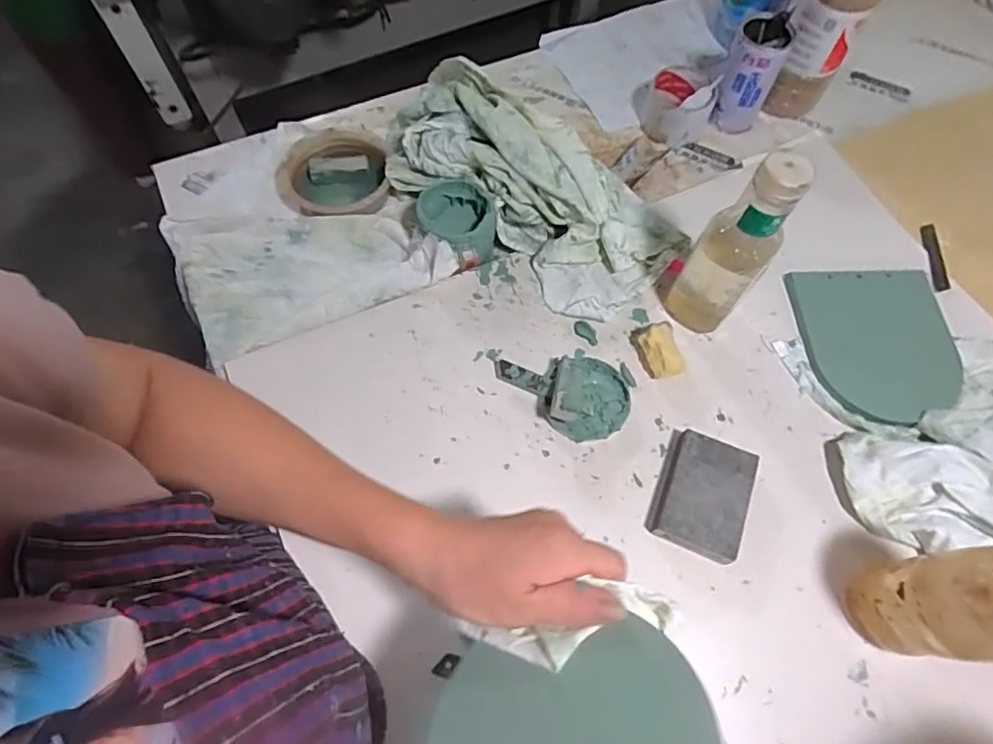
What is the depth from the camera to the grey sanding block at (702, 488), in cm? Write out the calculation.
Opposite edges: (721, 441), (686, 549)
Real size across the view ~ 10.0 cm
Apparent size = sqrt((721 - 686)**2 + (549 - 441)**2) = 114 px
Focal length ~ 570 px
Depth = focal length * real size / apparent size = 570 * 10.0 / 114 = 50.0 cm
